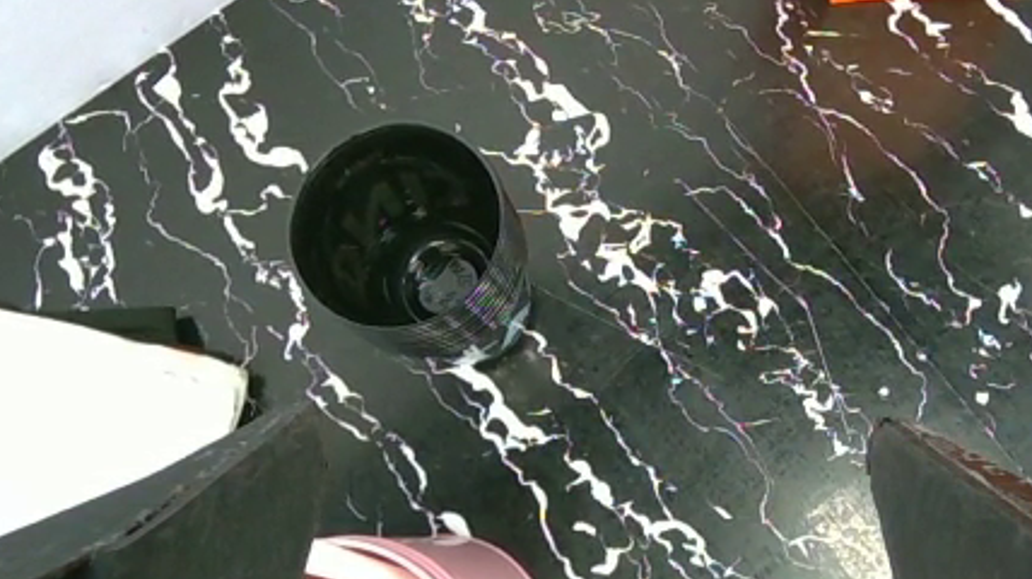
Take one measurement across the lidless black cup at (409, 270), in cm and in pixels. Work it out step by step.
Actual size ~ 9.6 cm
Edges: (409, 124), (409, 358)
Size in pixels = 358 - 124 = 234 px
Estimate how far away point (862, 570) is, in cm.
46.0
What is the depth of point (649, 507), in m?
0.475
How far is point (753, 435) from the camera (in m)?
0.479
